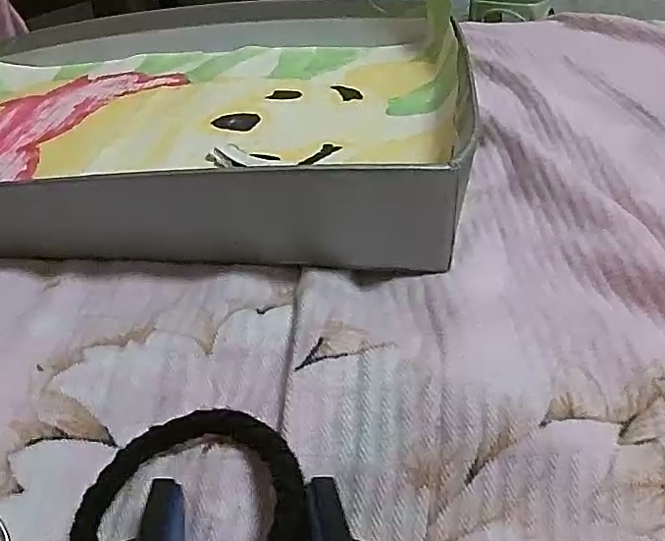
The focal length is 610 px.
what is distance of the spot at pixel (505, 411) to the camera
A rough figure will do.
126 millimeters
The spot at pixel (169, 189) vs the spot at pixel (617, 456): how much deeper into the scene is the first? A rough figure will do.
57 millimeters
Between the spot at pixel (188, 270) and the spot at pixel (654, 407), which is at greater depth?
the spot at pixel (188, 270)
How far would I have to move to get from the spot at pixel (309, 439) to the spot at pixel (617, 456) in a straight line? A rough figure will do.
67 millimeters
